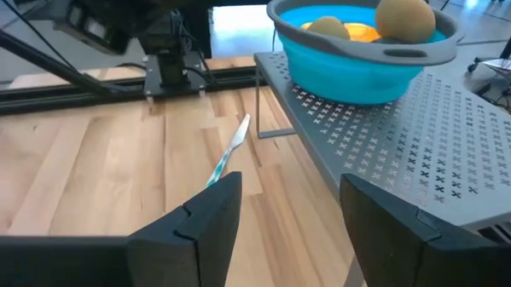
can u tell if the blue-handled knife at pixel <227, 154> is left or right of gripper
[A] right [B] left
[B]
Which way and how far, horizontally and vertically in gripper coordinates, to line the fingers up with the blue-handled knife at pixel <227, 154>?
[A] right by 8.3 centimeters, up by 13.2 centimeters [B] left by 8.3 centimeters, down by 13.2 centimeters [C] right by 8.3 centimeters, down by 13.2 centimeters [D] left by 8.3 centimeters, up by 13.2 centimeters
[B]
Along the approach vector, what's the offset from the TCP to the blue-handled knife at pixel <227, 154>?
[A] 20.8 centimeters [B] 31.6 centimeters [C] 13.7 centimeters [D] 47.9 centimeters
[B]
